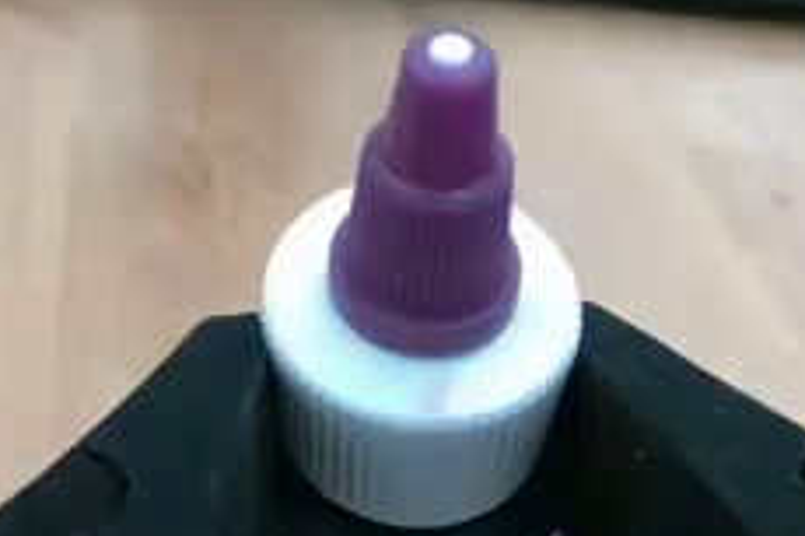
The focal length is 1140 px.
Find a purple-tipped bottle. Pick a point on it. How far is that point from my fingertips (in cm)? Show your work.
Where the fingertips would meet: at (411, 350), depth ≈ 10.9 cm
Purple-tipped bottle: at (425, 275), depth ≈ 8.6 cm
Ahead = object depth - fingertip depth = 8.6 - 10.9 = -2.3 cm
Right of the fingertips ≈ -0.1 cm
Down from the fingertips ≈ -1.0 cm
Total distance = √(ahead² + right² + down²) = √((-2.3)² + (-0.1)² + (-1.0)²) = 2.5 cm
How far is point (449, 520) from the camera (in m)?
0.093
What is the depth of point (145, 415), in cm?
8.1
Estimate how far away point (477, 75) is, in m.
0.081
